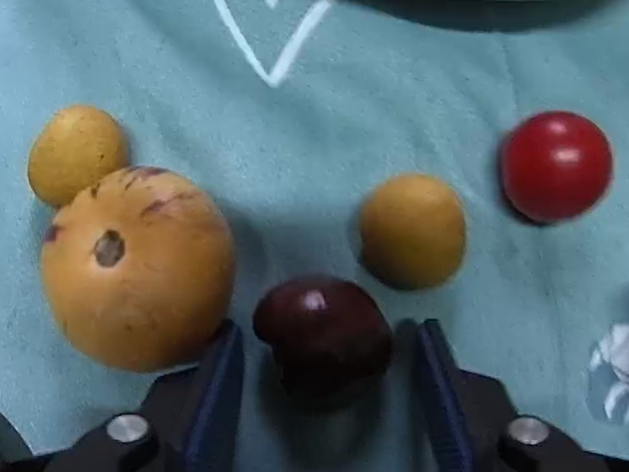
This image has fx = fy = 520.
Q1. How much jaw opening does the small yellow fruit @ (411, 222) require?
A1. 1.0 inches

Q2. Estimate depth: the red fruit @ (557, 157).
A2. 4.9 inches

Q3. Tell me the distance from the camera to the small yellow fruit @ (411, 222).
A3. 4.6 inches

